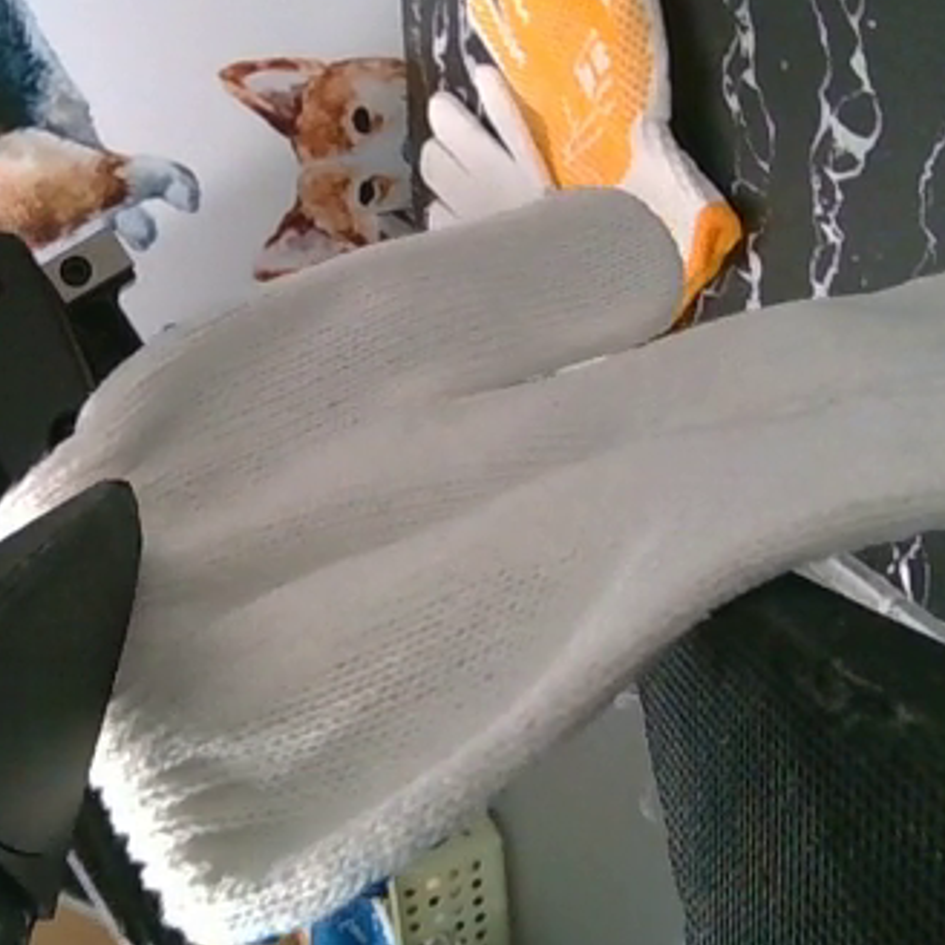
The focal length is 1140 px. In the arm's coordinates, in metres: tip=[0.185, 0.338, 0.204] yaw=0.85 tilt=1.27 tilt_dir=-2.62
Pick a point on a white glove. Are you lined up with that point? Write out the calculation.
White glove: at (430, 534)
Spot straight below the gripper: right of the picture
Gap right in the picture: about 0.018 m (measured parallel to the ground, though from here the point appears left of the landing spot)
Gap up in the picture: about 0.009 m
Picture right, in the arm's axes = (cos(yaw), sin(yaw)) = (cos(0.85), sin(0.85)) = (0.660, 0.751)
Picture up, in the arm's axes = (-sin(yaw), cos(yaw)) = (-0.751, 0.660)
Move = gap right * picture right + gap up * picture up = 0.018 * (0.660, 0.751) + 0.009 * (-0.751, 0.660) = (0.005, 0.019) m
Goal = tip + move = (0.185, 0.338) + (0.005, 0.019) = (0.190, 0.357) m
Distance to move = sqrt(0.005^2 + 0.019^2) = 0.01965 m
Lined up (within 0.02 m)? 0.01965 < 0.02, so yes
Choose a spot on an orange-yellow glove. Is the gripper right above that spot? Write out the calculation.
Orange-yellow glove: at (571, 30)
Spot straight below the gripper: right of the picture
Gap right in the picture: about -0.294 m
Gap up in the picture: about -0.026 m
Picture right, in the arm's axes = (cos(yaw), sin(yaw)) = (cos(0.85), sin(0.85)) = (0.660, 0.751)
Picture up, in the arm's axes = (-sin(yaw), cos(yaw)) = (-0.751, 0.660)
Move = gap right * picture right + gap up * picture up = -0.294 * (0.660, 0.751) + (-0.026) * (-0.751, 0.660) = (-0.175, -0.238) m
Goal = tip + move = (0.185, 0.338) + (-0.175, -0.238) = (0.010, 0.100) m
Distance to move = sqrt((-0.175)^2 + (-0.238)^2) = 0.295 m
Lined up (within 0.02 m)? 0.295 >= 0.02, so no
